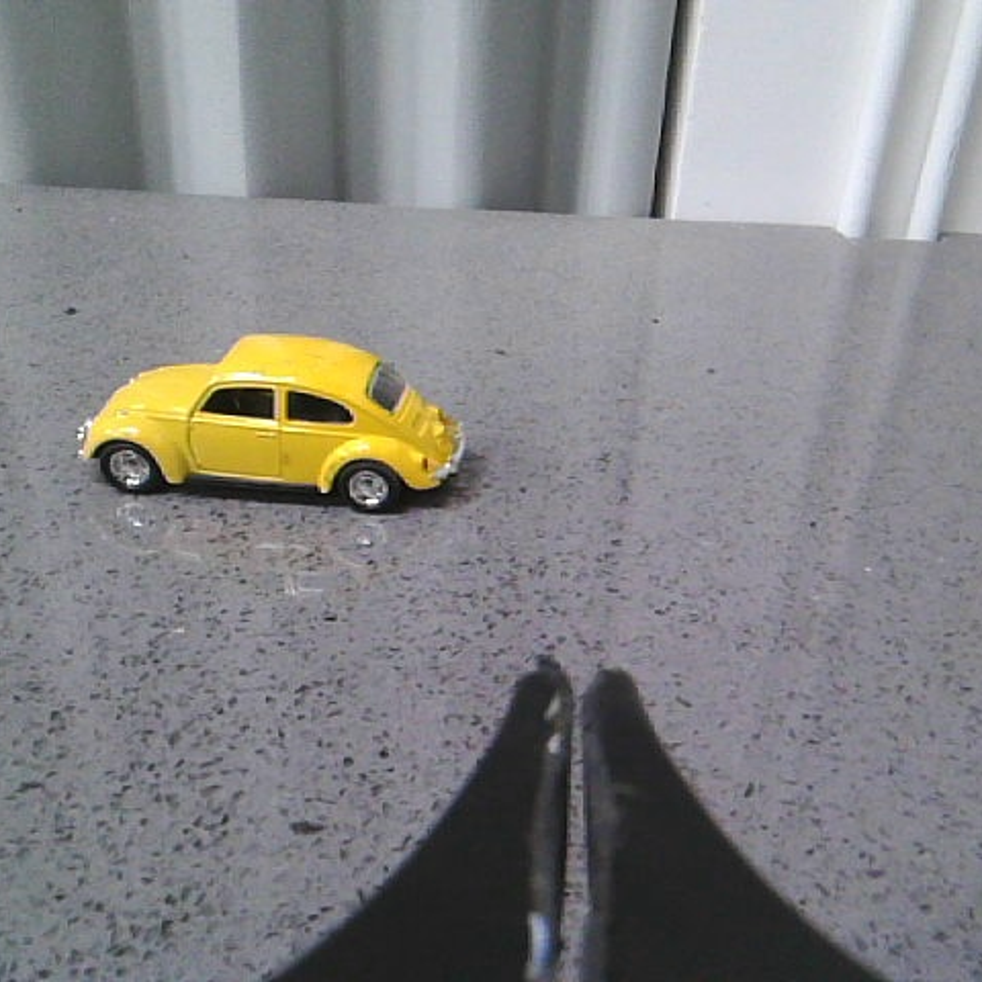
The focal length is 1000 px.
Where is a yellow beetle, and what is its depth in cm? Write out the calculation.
Location: (318, 414)
Edges: (105, 405), (460, 433)
Apparent size = √((460 − 105)² + (433 − 405)²) = 356 px
Real size ≈ 10.5 cm
Distance from the camera = focal length × real size / apparent size = 1000 × 10.5 / 356 = 29.5 cm
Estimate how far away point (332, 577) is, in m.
0.268
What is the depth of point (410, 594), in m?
0.264
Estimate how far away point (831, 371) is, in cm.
43.2
